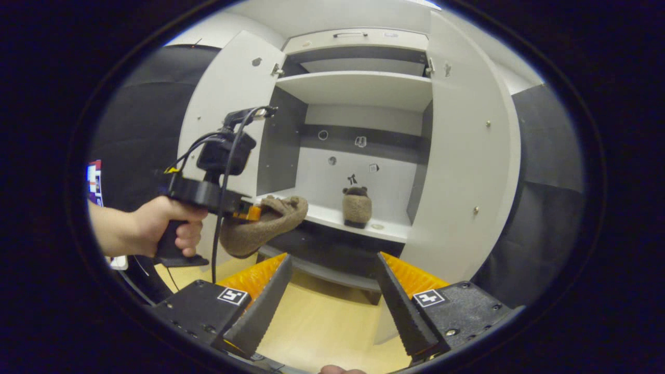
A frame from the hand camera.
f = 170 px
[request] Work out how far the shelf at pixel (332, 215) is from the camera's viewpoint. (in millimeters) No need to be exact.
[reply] 443 millimetres
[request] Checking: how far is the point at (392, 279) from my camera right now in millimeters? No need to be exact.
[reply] 98 millimetres
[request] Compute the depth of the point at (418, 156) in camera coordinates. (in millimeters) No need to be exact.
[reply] 535 millimetres
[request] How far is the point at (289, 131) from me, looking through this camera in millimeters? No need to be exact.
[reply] 587 millimetres
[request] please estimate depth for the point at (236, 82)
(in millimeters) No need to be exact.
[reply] 274 millimetres
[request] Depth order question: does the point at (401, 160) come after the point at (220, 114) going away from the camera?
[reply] yes
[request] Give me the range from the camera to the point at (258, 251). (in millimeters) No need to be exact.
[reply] 502 millimetres
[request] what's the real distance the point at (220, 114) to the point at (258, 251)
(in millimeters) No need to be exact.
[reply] 492 millimetres
